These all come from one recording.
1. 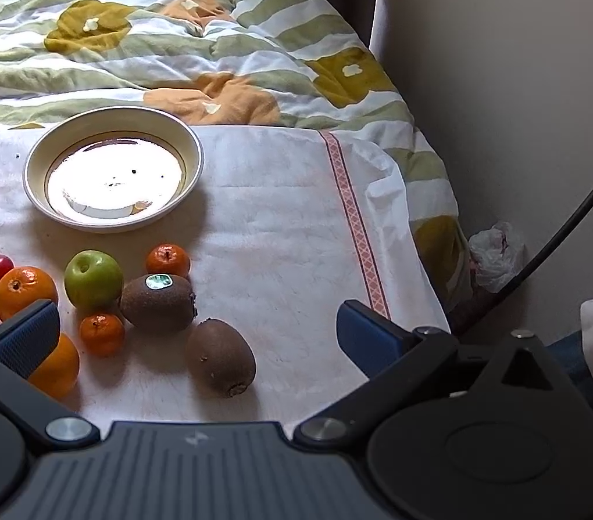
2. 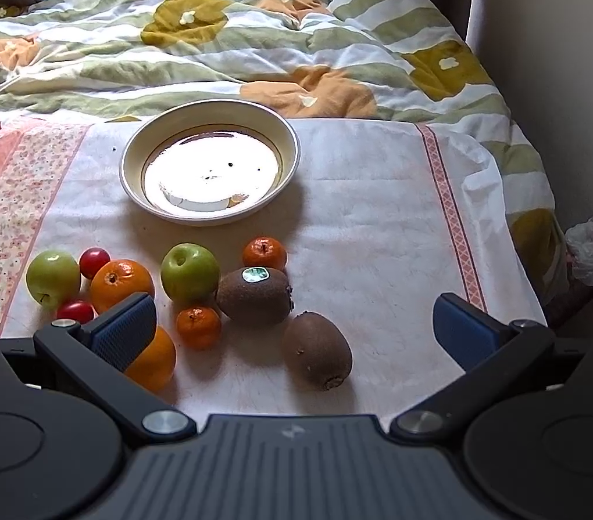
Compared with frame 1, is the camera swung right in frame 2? no
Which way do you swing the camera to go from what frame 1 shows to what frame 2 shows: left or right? left
